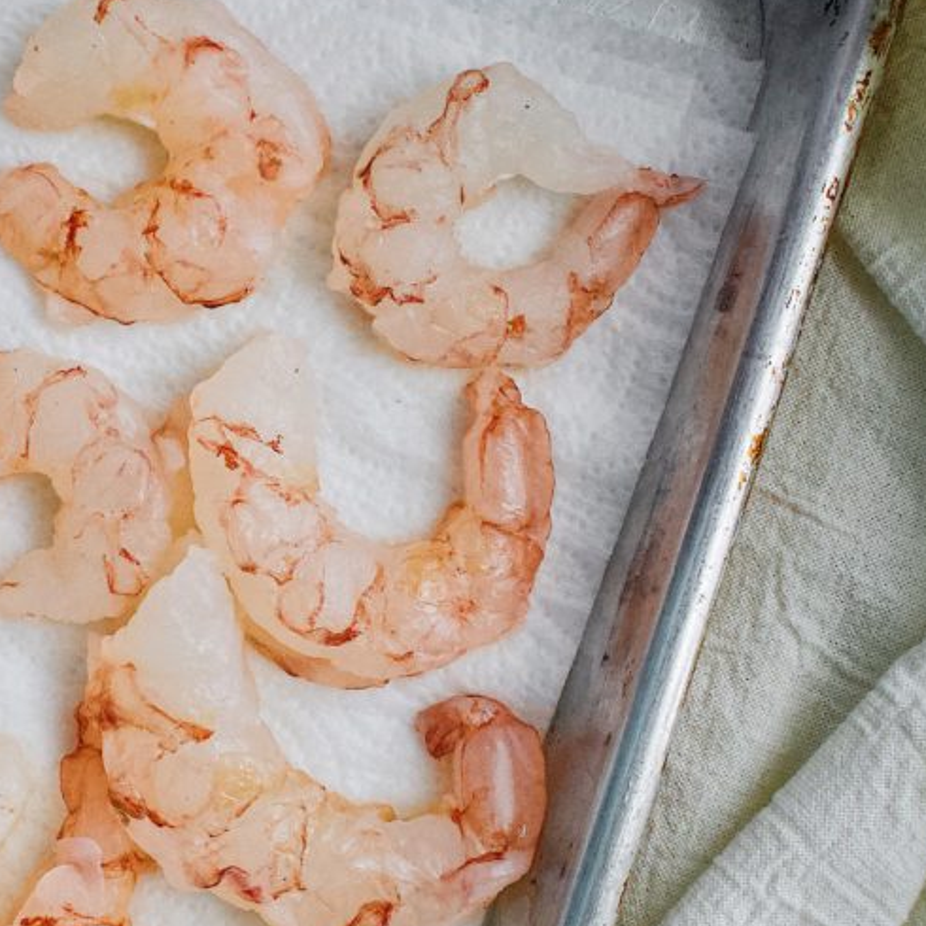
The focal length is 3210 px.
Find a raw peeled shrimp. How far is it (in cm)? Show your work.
Pixel: (288, 811)
Edges: (93, 685), (505, 885)
Span in the image = sqrt((505 - 93)**2 + (885 - 685)**2) = 458 px
True span ~ 6.9 cm
Distance from the camera = focal length * true span / span in the image = 3210 * 6.9 / 458 = 48.4 cm
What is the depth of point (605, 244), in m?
0.49
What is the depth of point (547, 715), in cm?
50.6
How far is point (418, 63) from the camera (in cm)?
51.0
